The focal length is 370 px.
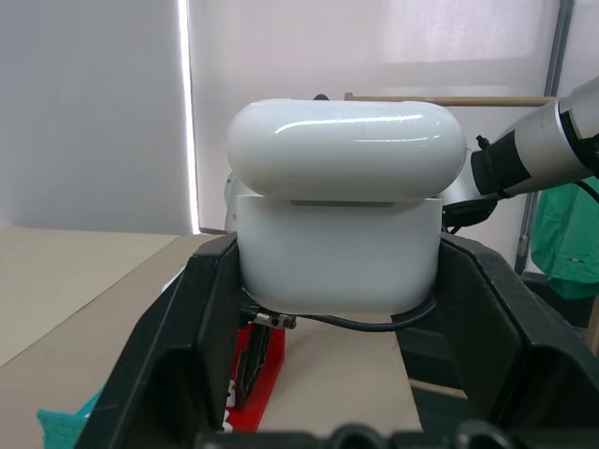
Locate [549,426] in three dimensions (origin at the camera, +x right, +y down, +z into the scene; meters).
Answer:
(0.042, 0.033, 0.061)

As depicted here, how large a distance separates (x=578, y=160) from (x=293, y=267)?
0.961 feet

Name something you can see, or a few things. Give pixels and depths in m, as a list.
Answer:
- case (341, 224): 0.086 m

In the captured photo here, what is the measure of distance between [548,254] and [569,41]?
57.9 centimetres

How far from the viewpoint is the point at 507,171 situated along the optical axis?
31.7 centimetres

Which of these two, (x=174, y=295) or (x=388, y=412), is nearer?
(x=174, y=295)

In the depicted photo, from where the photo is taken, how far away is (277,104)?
0.251ft

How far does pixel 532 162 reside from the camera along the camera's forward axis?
301 millimetres

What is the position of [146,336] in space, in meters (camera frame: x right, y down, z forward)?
(-0.026, 0.019, 0.063)

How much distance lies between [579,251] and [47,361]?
0.998 m

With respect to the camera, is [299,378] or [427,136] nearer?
[427,136]

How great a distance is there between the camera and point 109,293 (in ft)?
1.613

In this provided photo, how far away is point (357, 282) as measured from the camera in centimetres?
8.8

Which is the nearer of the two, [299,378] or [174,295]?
[174,295]

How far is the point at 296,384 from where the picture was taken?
31.2cm

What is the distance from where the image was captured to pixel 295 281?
0.089m

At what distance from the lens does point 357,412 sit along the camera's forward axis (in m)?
0.282

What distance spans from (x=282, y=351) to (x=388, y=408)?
106 millimetres
